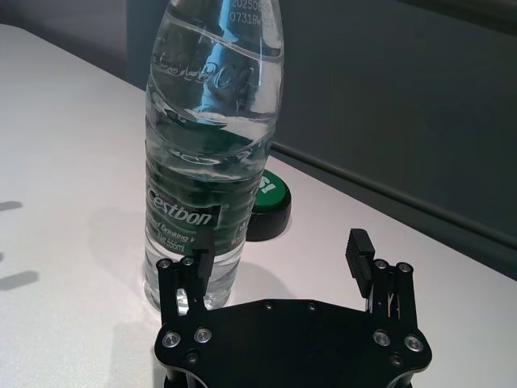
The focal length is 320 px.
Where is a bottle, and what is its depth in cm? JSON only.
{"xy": [214, 84], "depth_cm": 12.1}
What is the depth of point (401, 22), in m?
0.562
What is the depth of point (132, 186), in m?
0.314
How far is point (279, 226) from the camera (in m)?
0.300
